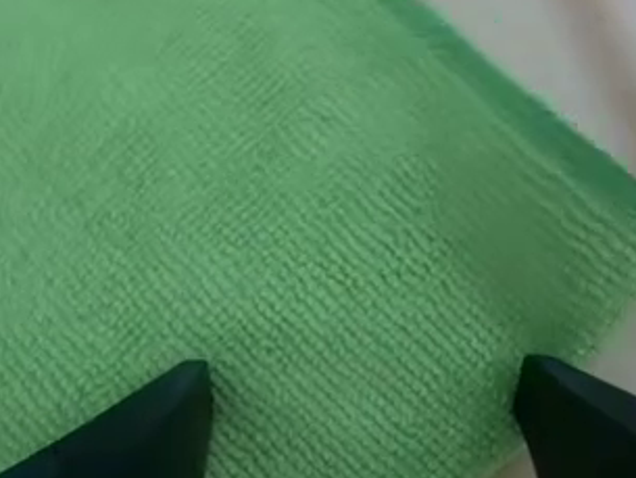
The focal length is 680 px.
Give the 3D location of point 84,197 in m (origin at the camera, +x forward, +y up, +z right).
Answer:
(0.113, 0.007, -0.039)

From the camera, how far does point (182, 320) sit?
0.351ft

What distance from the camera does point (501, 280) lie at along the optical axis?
109 mm

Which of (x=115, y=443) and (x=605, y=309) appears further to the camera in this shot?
(x=605, y=309)

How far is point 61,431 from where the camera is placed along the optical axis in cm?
10.3

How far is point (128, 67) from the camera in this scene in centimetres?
11.8

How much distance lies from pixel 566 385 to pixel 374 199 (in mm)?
41

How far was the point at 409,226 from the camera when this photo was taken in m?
0.11

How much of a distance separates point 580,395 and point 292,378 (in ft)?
0.14

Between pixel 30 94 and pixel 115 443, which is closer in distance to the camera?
pixel 115 443

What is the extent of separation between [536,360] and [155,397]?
0.06m

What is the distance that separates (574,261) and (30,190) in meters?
0.09

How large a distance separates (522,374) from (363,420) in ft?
0.09

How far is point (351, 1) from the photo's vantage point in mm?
121

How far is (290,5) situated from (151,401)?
0.241 feet

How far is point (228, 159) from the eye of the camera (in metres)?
0.11

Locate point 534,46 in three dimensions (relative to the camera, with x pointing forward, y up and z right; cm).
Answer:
(12.1, 3.4, 3.8)

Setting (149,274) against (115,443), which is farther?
(149,274)

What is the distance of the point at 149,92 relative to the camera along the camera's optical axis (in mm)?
117

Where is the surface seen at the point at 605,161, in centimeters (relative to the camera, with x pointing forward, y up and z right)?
(11.4, 1.3, 4.8)

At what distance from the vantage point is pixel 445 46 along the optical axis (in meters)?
0.12
